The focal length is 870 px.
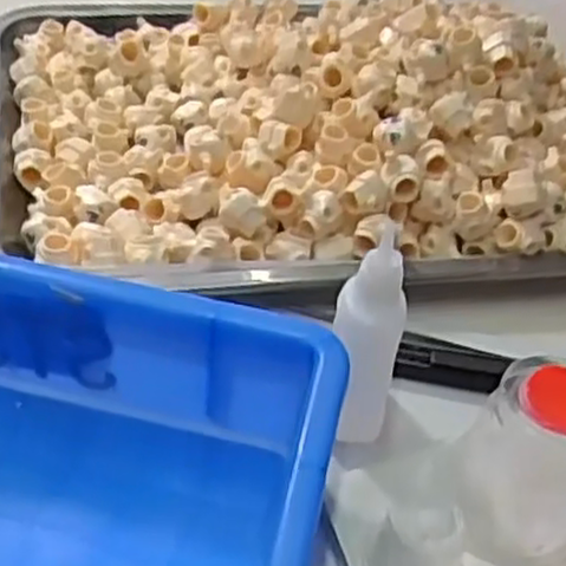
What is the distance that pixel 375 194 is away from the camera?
1.328ft

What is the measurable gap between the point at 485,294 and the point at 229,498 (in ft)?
0.570

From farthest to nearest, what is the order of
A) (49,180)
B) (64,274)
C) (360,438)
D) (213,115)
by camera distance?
1. (213,115)
2. (49,180)
3. (360,438)
4. (64,274)

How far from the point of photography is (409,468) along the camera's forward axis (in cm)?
33.4

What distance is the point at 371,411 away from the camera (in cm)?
33.8

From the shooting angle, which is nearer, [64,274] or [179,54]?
[64,274]

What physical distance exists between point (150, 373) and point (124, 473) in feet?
0.130

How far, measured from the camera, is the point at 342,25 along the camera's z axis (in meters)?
0.497

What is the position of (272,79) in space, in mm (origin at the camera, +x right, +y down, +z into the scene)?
(-6, -110, 493)

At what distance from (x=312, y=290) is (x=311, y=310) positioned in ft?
0.038

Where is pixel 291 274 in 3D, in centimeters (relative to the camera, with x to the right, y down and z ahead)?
(0.4, -0.3, 39.1)

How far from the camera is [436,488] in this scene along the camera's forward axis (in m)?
0.327

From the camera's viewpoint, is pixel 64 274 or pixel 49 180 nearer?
pixel 64 274

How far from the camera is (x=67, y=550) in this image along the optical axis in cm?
29.6

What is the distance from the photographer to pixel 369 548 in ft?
0.990

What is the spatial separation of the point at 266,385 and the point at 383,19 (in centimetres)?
26.4

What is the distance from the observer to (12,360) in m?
0.340

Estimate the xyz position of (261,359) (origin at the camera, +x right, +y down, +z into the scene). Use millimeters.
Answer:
(-8, 28, 312)

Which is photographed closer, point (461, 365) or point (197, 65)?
point (461, 365)

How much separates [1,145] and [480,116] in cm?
24.1

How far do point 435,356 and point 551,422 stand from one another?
99mm

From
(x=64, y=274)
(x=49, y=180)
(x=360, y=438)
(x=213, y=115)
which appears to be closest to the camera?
(x=64, y=274)

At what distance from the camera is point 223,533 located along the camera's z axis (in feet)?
1.019
